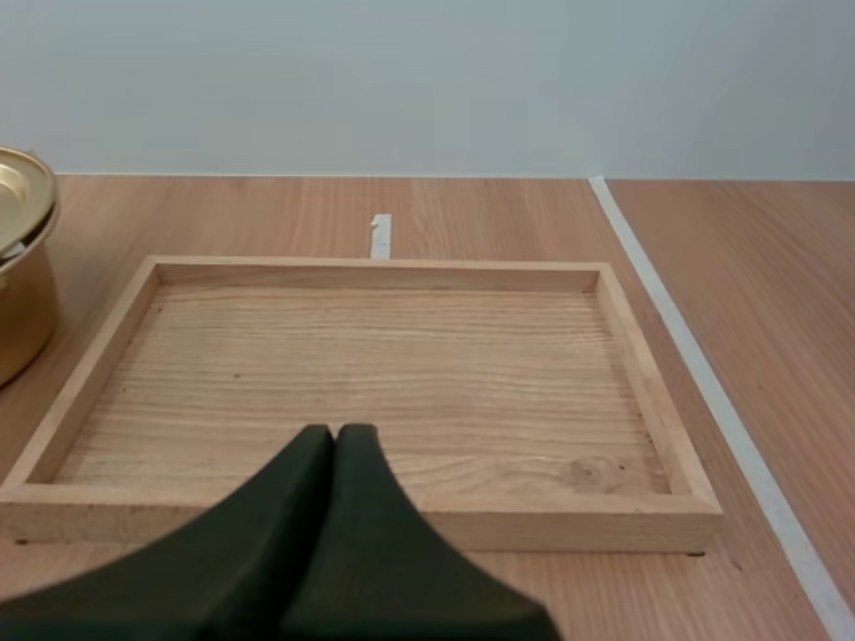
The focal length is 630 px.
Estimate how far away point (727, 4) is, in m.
0.404
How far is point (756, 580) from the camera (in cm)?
22.2
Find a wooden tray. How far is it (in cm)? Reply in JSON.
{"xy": [509, 385], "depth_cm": 28.9}
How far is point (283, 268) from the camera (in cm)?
34.2
